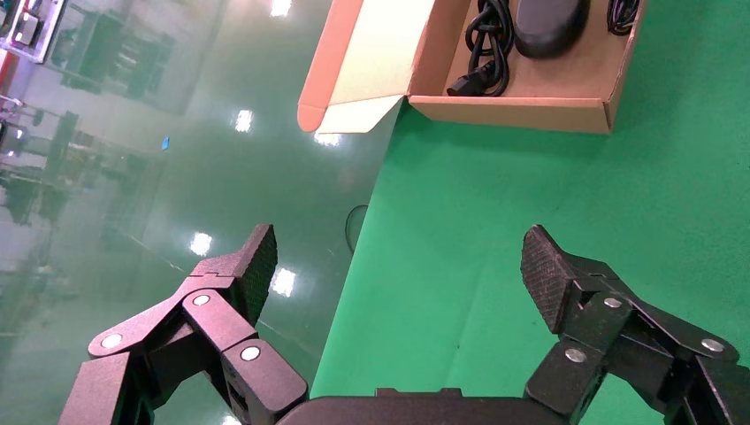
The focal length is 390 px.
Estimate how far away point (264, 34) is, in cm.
74.7
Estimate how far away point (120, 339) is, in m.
0.09
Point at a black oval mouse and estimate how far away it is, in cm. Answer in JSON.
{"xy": [550, 19], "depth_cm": 33.9}
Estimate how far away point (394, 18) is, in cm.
47.4
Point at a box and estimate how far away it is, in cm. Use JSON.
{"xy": [392, 53], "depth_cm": 46.5}
